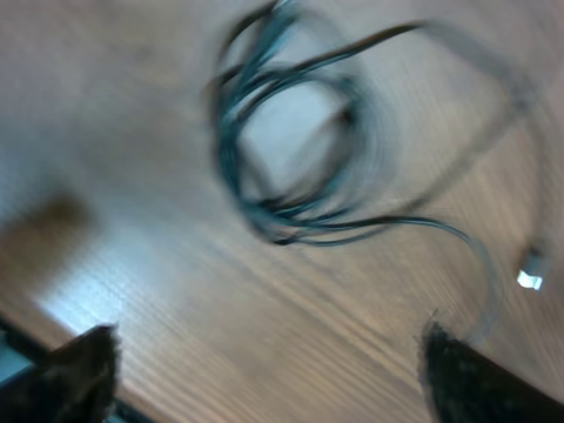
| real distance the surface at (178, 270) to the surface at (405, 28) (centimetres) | 24.9 |
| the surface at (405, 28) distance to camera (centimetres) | 28.1 |
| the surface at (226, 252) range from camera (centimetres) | 29.9 |
